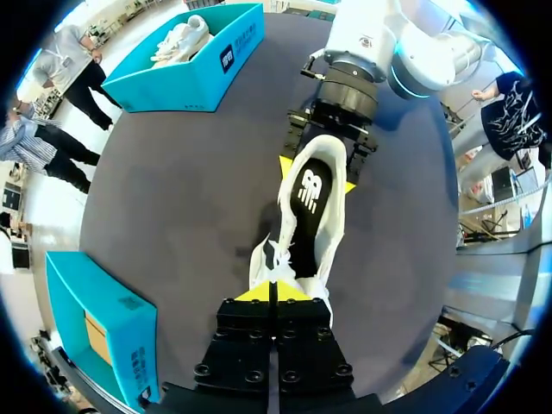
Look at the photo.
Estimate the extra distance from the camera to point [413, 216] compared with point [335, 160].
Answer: 3 in
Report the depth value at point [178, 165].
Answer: 12 in
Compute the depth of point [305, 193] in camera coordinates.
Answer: 10 in
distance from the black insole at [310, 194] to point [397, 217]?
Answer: 7 in
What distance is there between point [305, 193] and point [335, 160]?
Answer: 3 in
